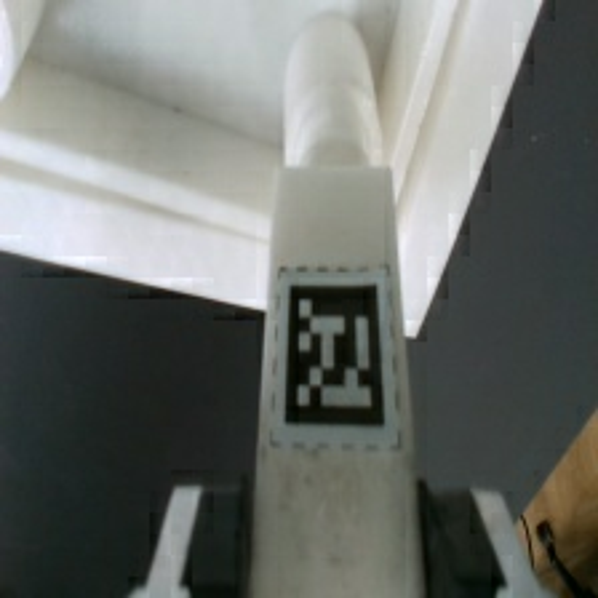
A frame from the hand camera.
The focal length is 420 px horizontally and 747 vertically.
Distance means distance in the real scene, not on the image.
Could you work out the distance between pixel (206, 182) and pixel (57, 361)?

12.4 cm

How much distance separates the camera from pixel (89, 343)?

21.6 cm

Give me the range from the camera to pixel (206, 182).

15.1 cm

